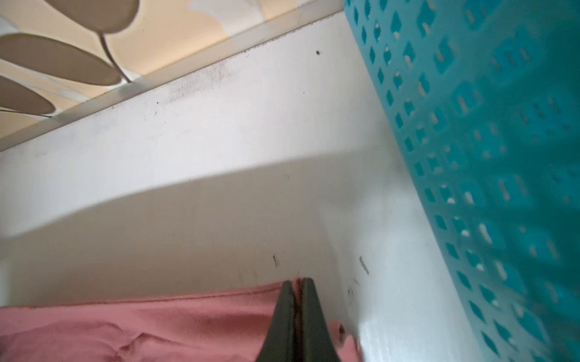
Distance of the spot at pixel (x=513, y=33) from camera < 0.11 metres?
Yes
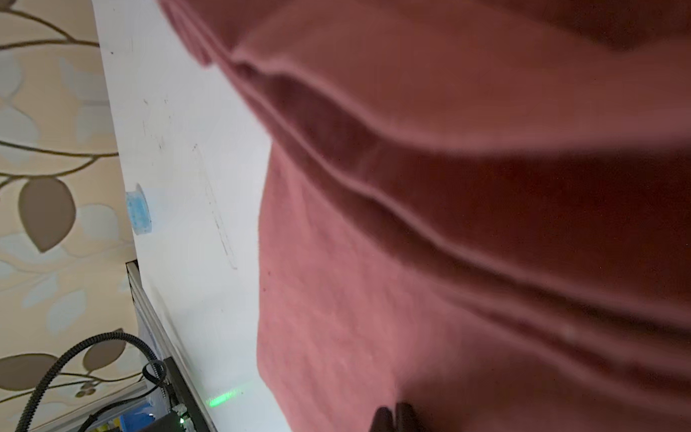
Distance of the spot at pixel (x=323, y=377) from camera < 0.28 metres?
Yes
